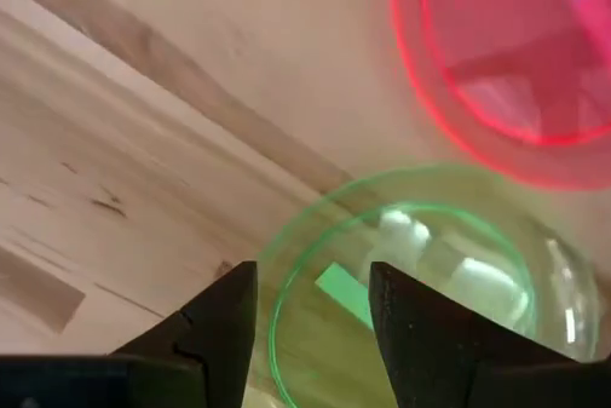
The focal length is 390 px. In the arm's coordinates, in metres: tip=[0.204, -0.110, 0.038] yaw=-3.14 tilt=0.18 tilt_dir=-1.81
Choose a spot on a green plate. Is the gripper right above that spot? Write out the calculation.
Green plate: pixel (339, 342)
Where the gripper would land: (302, 234)
Gap right in the image ~ 0.017 m
Gap up in the image ~ -0.050 m
Image right, in the arm's axes = (cos(yaw), sin(yaw)) = (cos(-3.14), sin(-3.14)) = (-1.000, -0.002)
Image up, in the arm's axes = (-sin(yaw), cos(yaw)) = (0.002, -1.000)
Move = gap right * image right + gap up * image up = 0.017 * (-1.000, -0.002) + (-0.050) * (0.002, -1.000) = (-0.017, 0.050) m
New position = tip + move = (0.204, -0.110) + (-0.017, 0.050) = (0.187, -0.060) m
Distance to move = sqrt((-0.017)**2 + 0.050**2) = 0.053 m
Lined up (within 0.02 m)? 0.053 >= 0.02, so no
